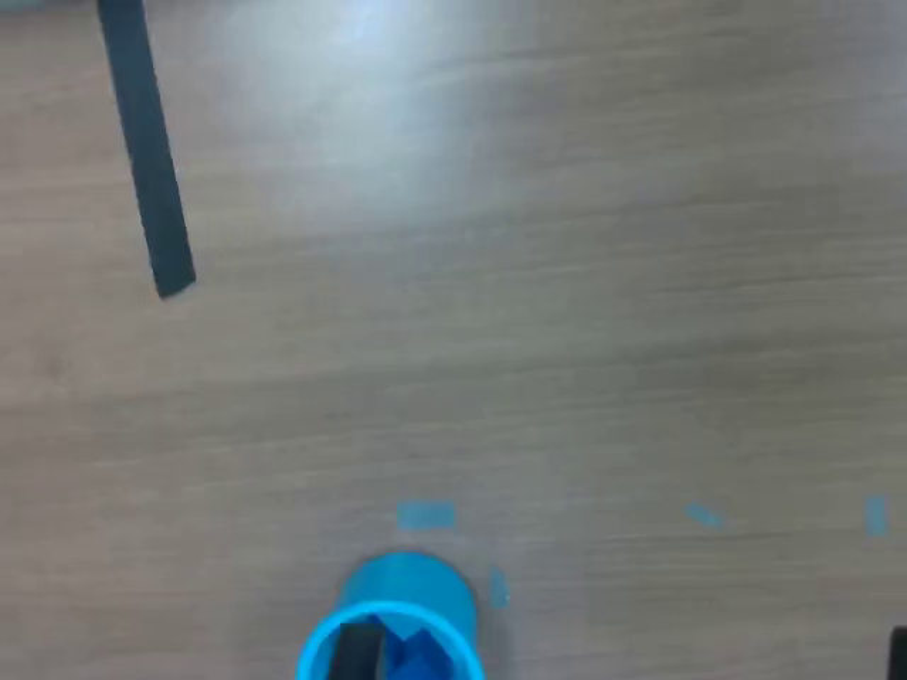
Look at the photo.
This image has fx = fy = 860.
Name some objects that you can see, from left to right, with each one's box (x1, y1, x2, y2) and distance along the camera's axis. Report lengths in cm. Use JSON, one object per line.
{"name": "black tape strip", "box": [98, 0, 196, 298], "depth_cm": 45.1}
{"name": "blue plastic cup", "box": [296, 551, 485, 680], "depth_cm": 46.0}
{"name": "blue tape piece", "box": [397, 500, 456, 530], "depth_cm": 51.0}
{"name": "dark blue object", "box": [401, 629, 452, 680], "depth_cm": 51.6}
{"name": "blue tape piece", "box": [490, 567, 510, 609], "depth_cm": 51.7}
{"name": "blue tape piece", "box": [686, 503, 724, 528], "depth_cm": 49.7}
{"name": "blue tape piece", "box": [864, 496, 889, 537], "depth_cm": 49.0}

